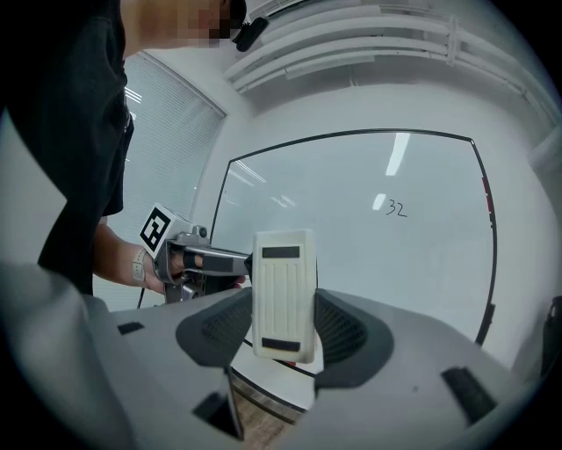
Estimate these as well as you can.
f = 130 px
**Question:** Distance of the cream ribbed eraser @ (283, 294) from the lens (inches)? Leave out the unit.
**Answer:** 4.2

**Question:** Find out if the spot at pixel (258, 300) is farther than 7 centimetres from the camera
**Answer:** Yes.

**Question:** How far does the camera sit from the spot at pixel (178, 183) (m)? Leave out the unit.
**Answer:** 0.840

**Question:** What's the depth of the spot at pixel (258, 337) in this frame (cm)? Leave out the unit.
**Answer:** 10.3

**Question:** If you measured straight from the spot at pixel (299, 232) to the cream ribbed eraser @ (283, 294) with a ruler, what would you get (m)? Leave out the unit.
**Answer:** 0.057

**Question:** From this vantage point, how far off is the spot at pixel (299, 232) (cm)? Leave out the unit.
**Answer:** 12.2

